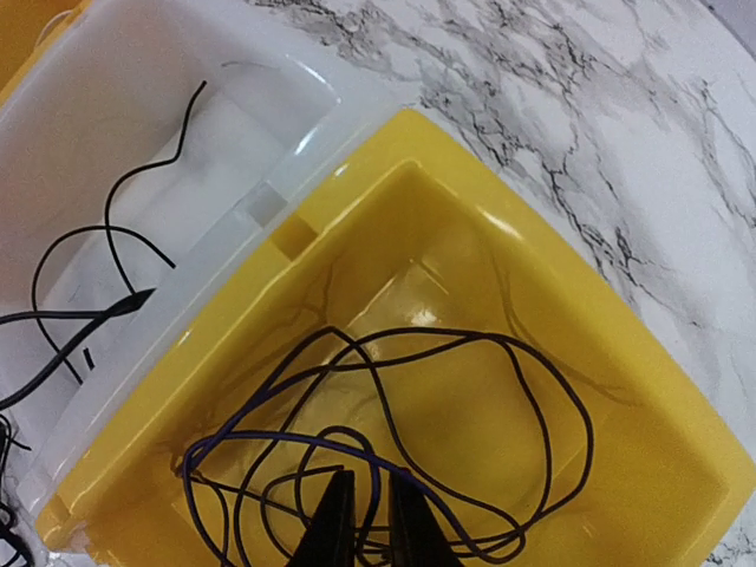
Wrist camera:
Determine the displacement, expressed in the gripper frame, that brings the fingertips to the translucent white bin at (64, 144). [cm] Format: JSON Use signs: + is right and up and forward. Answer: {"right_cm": -12.2, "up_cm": 8.2, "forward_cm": 7.5}
